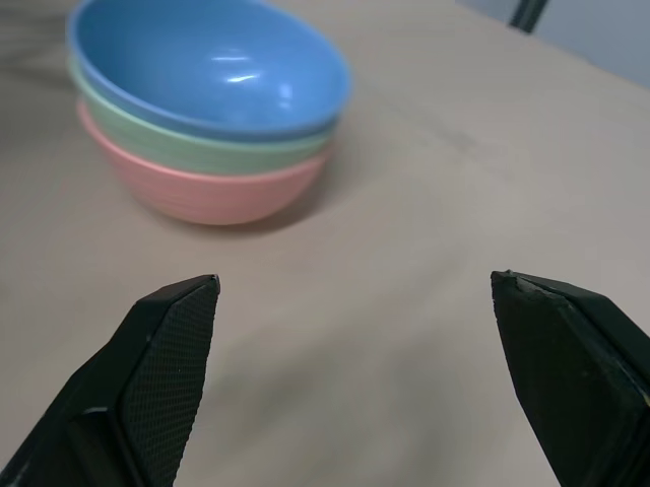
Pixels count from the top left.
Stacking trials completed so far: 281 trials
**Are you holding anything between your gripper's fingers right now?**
No, the gripper is open and there is nothing between its fingers.

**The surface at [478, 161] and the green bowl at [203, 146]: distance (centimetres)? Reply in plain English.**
Best guess: 25.5 centimetres.

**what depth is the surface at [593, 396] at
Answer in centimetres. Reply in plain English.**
Close to 6.3 centimetres.

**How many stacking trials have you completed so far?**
281 trials

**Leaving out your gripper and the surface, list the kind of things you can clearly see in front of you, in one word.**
Bowls

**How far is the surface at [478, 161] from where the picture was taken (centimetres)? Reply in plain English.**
About 34.4 centimetres.

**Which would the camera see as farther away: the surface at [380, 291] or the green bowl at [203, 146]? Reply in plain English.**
The surface at [380, 291], by depth.

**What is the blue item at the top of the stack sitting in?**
The blue bowl is sitting in the green bowl, which is in the pink one.

